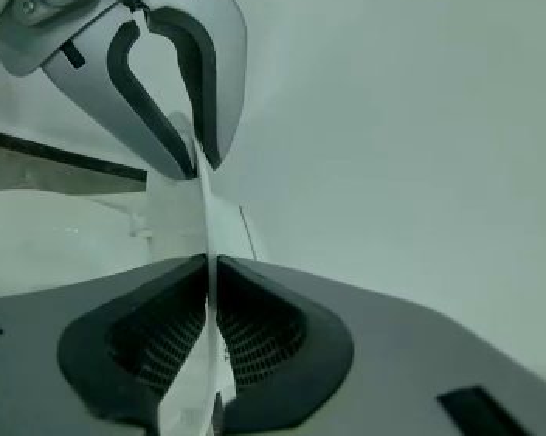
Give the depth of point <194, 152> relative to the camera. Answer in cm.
12.4 cm.
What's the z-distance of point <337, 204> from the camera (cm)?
63.6 cm.
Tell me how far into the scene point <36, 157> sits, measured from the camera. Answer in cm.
57.8 cm.
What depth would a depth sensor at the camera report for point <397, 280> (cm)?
53.5 cm.
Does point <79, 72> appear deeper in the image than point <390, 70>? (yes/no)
No.
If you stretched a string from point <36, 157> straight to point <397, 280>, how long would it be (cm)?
119.1 cm.
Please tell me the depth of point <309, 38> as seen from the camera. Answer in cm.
57.0 cm.
